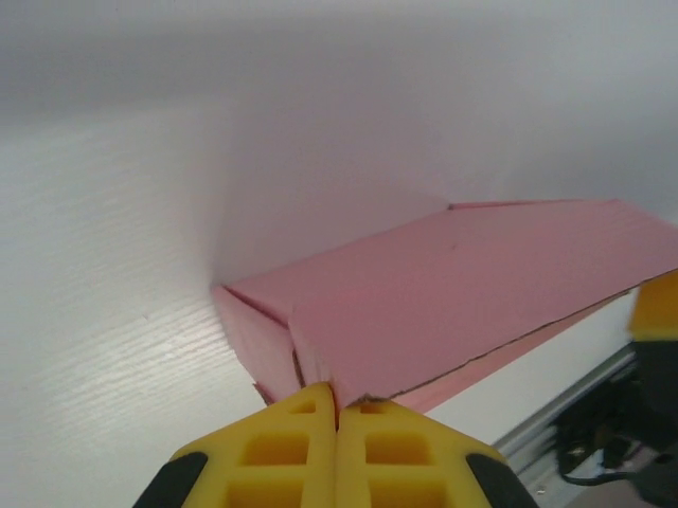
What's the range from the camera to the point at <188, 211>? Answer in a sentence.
The point at <188, 211> has a depth from the camera of 181 millimeters.
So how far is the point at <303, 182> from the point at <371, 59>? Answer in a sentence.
The point at <303, 182> and the point at <371, 59> sit about 71 millimeters from each other.
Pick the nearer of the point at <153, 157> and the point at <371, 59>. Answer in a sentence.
For the point at <153, 157> versus the point at <371, 59>, closer to the camera is the point at <153, 157>.
